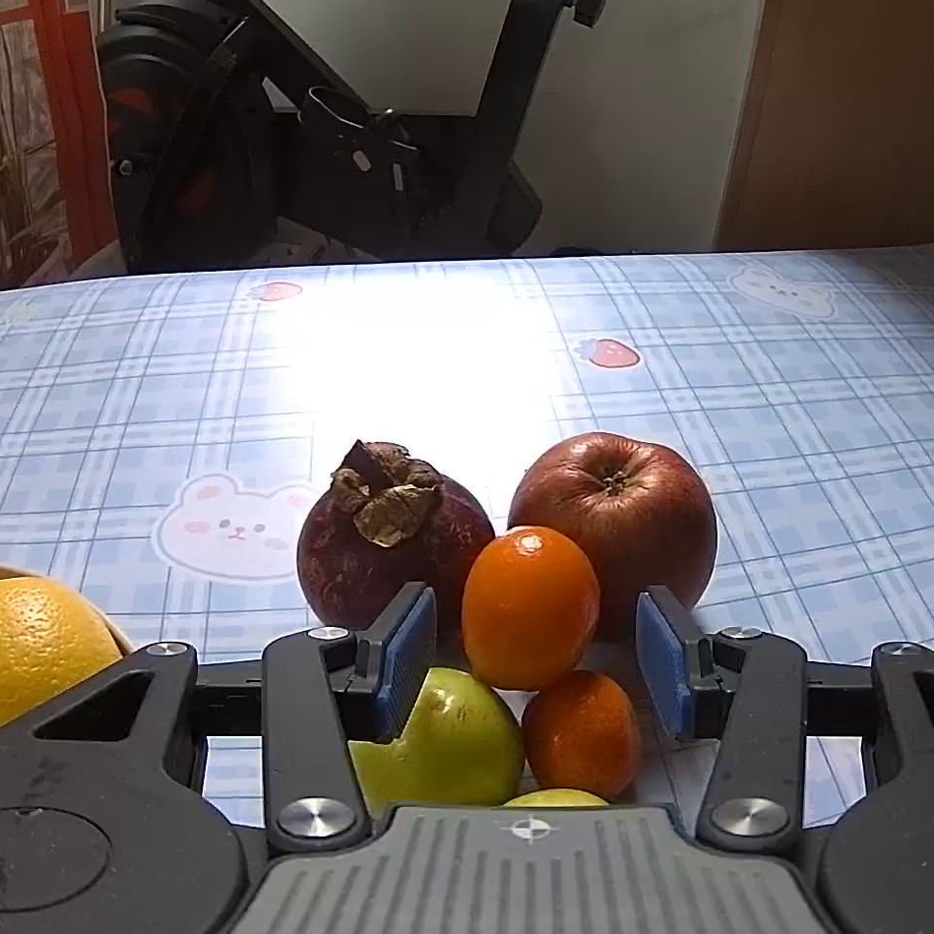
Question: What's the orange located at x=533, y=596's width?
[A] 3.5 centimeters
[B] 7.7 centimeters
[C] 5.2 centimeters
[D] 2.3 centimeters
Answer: A

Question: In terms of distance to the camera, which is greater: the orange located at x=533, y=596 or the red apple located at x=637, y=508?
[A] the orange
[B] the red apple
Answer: B

